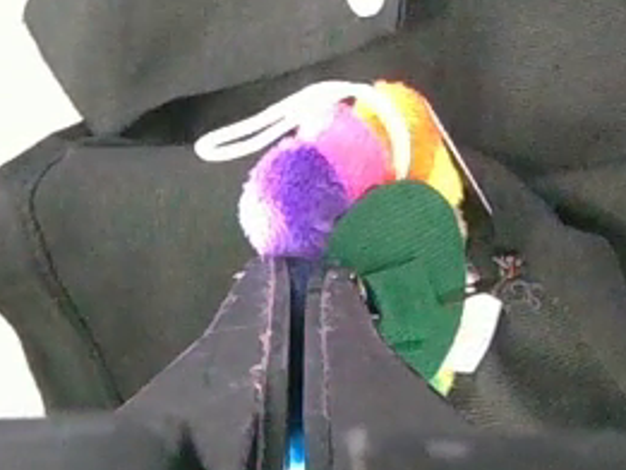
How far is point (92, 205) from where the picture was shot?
8.65 inches

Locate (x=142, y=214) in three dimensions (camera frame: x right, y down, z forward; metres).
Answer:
(-0.038, -0.005, 0.212)

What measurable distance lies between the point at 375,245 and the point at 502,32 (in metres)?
0.046

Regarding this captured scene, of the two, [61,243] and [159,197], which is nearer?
[159,197]

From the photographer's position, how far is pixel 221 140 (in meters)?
0.198

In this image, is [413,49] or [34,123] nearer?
[413,49]

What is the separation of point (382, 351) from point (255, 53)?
10.5 centimetres

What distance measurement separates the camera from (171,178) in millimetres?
206

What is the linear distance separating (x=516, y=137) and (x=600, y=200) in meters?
0.019

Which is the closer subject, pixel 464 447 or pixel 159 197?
pixel 464 447

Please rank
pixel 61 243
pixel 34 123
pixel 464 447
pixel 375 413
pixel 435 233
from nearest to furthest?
pixel 464 447
pixel 375 413
pixel 435 233
pixel 61 243
pixel 34 123

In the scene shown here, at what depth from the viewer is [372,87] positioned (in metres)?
0.171

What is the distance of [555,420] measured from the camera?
17.8 centimetres

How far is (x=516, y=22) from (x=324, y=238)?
0.054 meters

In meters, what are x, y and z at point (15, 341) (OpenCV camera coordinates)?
(-0.092, 0.033, 0.293)

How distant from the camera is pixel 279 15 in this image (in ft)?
0.608

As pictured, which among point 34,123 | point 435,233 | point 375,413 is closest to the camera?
point 375,413

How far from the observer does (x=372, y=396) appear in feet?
0.295

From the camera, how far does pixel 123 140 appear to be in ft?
0.733

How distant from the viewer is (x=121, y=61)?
8.28 inches

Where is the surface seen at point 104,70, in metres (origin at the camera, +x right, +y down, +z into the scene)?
(-0.048, -0.038, 0.214)

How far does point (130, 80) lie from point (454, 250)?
0.291 feet

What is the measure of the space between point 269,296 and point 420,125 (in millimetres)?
56
